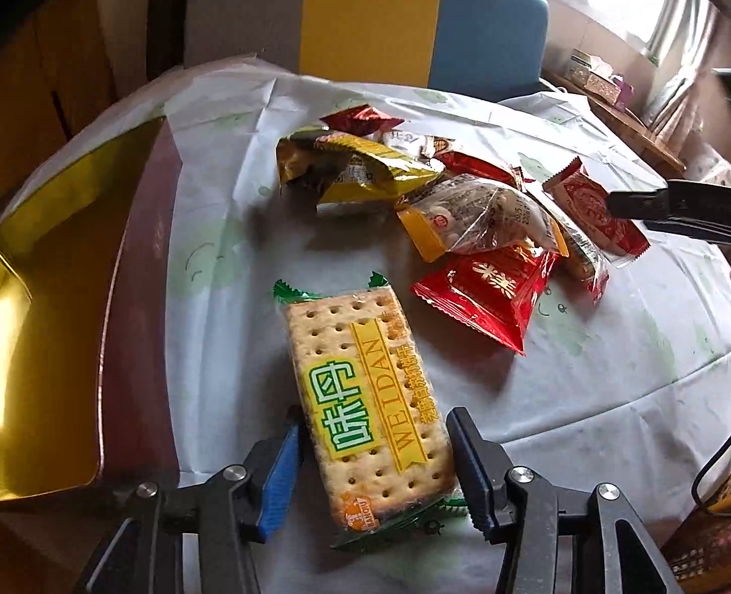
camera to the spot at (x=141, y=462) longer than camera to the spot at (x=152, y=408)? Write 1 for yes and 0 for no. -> 0
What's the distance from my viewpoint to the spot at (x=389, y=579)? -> 83 mm
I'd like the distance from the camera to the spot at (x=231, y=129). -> 261 mm
